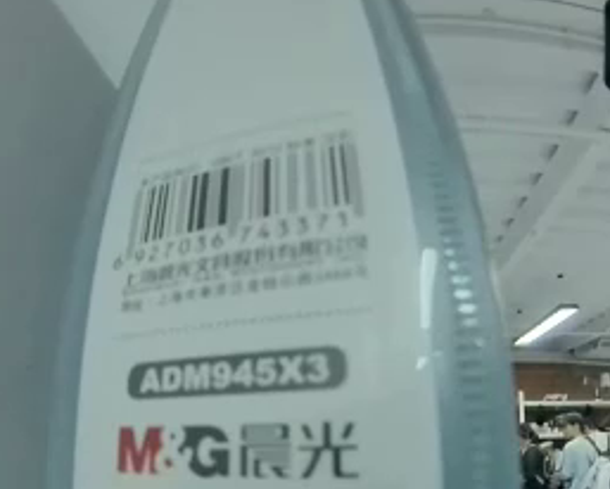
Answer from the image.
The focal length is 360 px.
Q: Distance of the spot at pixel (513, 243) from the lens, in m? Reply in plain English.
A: It's about 2.54 metres away.
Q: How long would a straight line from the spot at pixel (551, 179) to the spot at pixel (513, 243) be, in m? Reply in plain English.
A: About 0.68 metres.
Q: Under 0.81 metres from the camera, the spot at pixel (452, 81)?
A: No.
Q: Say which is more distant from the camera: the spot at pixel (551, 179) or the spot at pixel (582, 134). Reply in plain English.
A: The spot at pixel (551, 179), by depth.
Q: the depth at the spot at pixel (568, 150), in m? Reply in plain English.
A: Roughly 1.80 metres.
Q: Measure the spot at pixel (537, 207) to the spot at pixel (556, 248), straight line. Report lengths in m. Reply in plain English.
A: Looks like 0.95 metres.
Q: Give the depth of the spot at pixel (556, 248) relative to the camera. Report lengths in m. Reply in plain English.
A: That's 2.82 metres.
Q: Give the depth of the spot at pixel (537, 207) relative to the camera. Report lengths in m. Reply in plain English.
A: The camera is 2.18 metres from the spot at pixel (537, 207).
